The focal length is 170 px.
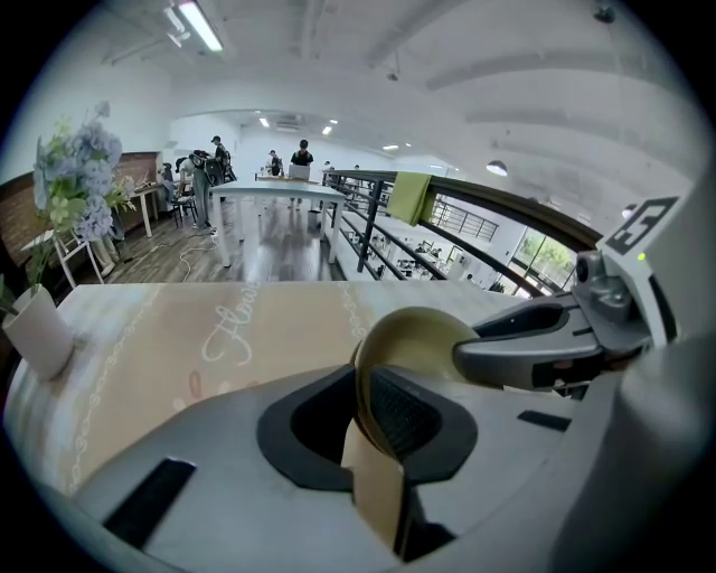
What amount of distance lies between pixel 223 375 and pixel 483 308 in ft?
1.48

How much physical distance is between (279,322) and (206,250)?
2186 millimetres

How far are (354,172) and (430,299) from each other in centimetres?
175.4

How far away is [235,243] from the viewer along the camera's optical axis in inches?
69.76

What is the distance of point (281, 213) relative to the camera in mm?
3092

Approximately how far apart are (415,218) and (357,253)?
0.84 m

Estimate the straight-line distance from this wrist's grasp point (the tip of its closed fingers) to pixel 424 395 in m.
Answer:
0.05

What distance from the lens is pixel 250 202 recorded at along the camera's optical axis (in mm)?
3478

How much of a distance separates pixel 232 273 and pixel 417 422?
175.2 centimetres

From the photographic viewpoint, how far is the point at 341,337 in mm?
193

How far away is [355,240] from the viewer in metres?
1.84

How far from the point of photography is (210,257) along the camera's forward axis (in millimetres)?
1429

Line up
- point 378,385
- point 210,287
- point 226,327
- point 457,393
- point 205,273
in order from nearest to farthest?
1. point 457,393
2. point 378,385
3. point 226,327
4. point 210,287
5. point 205,273

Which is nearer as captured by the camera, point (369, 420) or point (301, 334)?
point (369, 420)

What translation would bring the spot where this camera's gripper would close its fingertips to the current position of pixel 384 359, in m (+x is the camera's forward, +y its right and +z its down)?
(0.018, 0.010, 0.009)

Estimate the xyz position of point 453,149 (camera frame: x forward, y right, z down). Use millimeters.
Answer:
(3223, 2282, -3312)

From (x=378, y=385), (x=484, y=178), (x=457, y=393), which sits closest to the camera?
(x=457, y=393)

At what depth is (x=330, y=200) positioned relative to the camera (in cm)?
138.8

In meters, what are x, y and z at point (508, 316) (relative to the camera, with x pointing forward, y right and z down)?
(0.113, 0.122, 0.028)

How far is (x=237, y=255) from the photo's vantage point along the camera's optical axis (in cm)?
156.9

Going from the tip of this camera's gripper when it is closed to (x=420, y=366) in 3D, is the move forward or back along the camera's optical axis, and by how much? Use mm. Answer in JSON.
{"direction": "forward", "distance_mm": 26}

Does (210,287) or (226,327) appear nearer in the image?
(226,327)

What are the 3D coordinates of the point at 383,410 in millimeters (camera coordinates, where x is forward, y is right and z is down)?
(87, 13, 78)

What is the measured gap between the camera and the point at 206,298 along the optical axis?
0.18 metres

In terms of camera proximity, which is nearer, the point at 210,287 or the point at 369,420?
the point at 369,420

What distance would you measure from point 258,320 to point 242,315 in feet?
0.08

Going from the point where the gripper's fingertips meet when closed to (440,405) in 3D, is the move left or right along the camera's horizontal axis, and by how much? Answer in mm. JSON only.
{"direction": "right", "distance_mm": 24}
